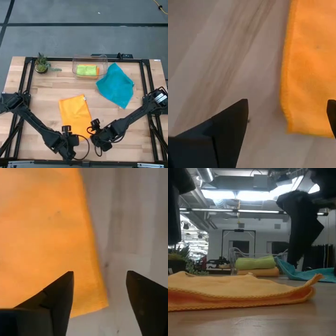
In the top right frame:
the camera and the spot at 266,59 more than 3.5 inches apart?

yes

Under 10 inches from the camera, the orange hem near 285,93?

yes

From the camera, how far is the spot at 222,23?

I'd estimate 5.5 inches.

